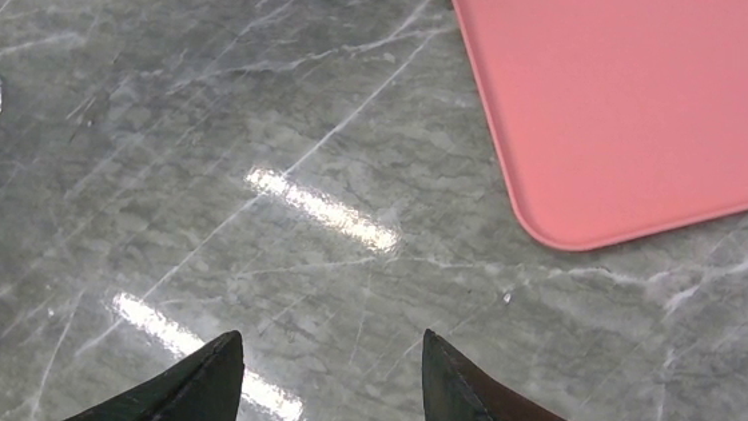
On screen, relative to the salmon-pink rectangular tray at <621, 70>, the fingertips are lower.
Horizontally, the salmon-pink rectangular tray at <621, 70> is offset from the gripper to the right.
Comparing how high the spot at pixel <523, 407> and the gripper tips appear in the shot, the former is lower.
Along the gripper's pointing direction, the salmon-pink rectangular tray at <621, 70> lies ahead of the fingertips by 21.1 cm.
